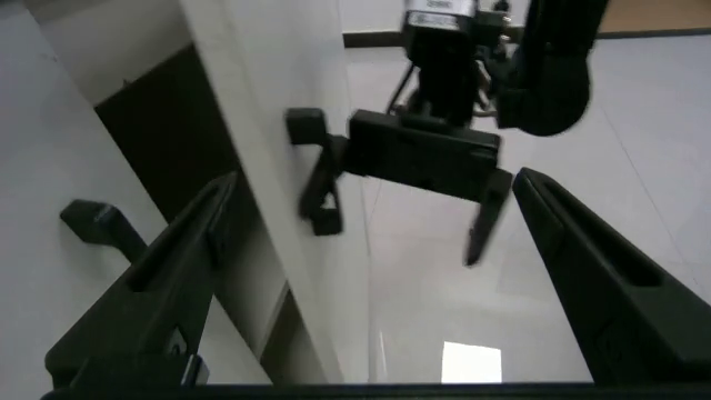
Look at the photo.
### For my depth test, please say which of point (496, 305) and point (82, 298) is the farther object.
point (496, 305)

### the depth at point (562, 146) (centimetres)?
approximately 114.0 cm

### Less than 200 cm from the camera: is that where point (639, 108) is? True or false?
true

